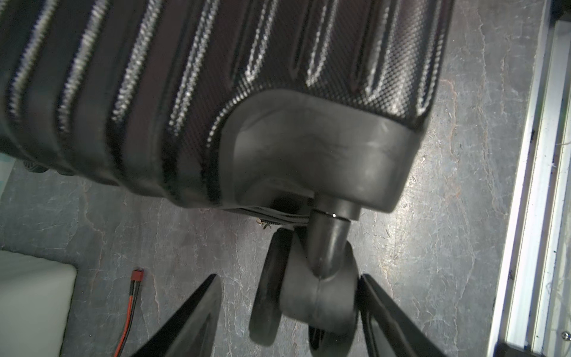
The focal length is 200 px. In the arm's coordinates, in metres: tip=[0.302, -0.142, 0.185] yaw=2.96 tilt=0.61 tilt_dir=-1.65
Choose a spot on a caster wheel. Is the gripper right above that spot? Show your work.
Caster wheel: at (318, 297)
Where the gripper would land: (287, 287)
Gap right in the picture ~ 0.014 m
Gap up in the picture ~ 0.004 m
Picture right, in the arm's axes = (cos(yaw), sin(yaw)) = (cos(2.96), sin(2.96)) = (-0.984, 0.181)
Picture up, in the arm's axes = (-sin(yaw), cos(yaw)) = (-0.181, -0.984)
Move = gap right * picture right + gap up * picture up = 0.014 * (-0.984, 0.181) + 0.004 * (-0.181, -0.984) = (-0.015, -0.001) m
Target = tip + move = (0.302, -0.142) + (-0.015, -0.001) = (0.287, -0.143) m
Distance to move = sqrt((-0.015)**2 + (-0.001)**2) = 0.015 m
Lined up (within 0.02 m)? 0.015 < 0.02, so yes
